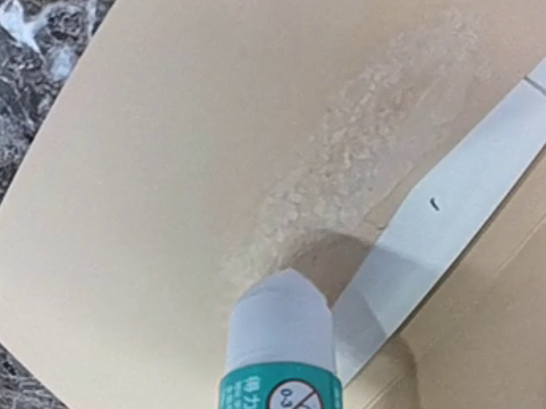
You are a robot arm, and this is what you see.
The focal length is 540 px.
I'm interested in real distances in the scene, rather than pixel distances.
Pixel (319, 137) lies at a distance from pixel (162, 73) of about 1.6in.
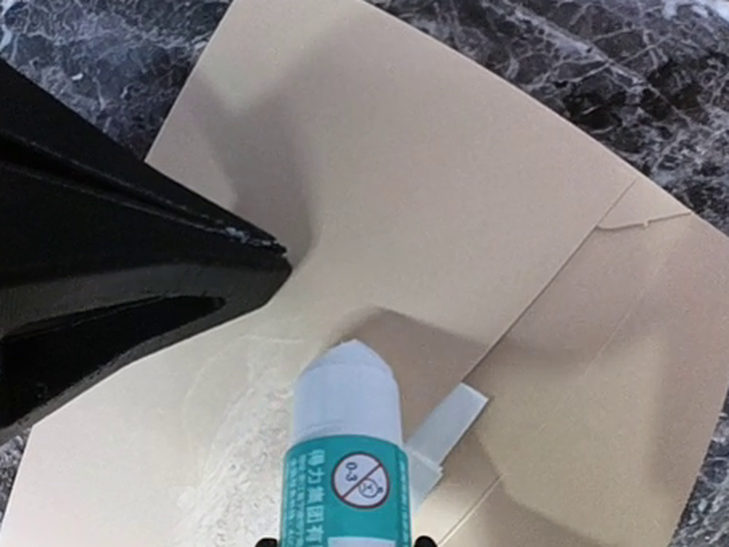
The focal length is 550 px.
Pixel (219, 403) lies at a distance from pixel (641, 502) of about 4.0in.
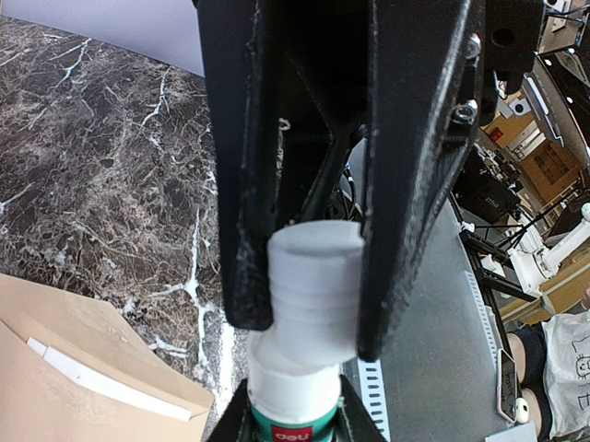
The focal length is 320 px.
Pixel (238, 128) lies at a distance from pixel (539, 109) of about 27.6in.
